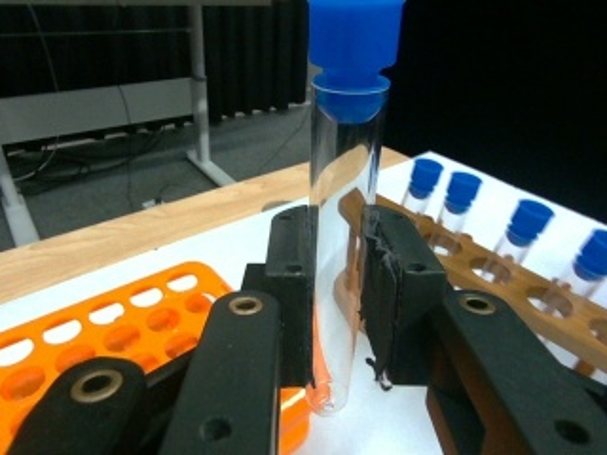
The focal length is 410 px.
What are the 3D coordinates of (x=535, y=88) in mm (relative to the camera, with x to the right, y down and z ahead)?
(527, -316, 936)

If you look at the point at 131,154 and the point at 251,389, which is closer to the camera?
the point at 251,389

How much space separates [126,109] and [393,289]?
169.2 cm

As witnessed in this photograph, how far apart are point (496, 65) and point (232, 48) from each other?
1580 mm

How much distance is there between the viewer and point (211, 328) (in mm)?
65

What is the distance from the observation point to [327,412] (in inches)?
4.10

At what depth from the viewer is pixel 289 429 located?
0.617 feet

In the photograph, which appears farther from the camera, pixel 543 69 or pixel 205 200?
pixel 543 69

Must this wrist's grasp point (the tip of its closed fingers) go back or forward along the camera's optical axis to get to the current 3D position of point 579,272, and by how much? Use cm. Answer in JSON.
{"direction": "forward", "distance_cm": 7.1}

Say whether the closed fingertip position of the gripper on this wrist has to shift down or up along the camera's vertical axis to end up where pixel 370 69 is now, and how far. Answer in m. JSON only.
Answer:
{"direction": "up", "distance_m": 0.030}

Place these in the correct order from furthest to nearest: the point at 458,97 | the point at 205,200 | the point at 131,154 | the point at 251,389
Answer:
1. the point at 131,154
2. the point at 458,97
3. the point at 205,200
4. the point at 251,389

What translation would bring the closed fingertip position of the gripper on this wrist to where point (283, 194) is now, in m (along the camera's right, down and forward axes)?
(-0.032, -0.047, 0.374)

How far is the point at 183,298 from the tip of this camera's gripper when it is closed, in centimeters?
14.7

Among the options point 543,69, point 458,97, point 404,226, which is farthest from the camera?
point 458,97

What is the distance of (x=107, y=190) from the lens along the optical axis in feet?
5.417

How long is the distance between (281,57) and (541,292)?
2485mm

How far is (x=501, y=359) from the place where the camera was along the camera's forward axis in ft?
0.192

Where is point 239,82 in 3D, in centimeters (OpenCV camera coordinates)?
(-36.2, -82.5, 233.6)

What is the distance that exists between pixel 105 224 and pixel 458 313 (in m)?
0.406

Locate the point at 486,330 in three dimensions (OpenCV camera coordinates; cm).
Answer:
(2.9, 1.6, 6.5)

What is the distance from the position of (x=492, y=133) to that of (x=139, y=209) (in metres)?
1.226

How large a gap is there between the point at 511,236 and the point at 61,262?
35.0cm

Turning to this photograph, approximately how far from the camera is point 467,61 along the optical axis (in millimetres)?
1071

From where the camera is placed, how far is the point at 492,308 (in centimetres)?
7.2

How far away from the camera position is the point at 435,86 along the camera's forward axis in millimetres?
1185

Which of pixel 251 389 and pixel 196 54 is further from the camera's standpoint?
pixel 196 54

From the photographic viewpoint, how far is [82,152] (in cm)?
189.2
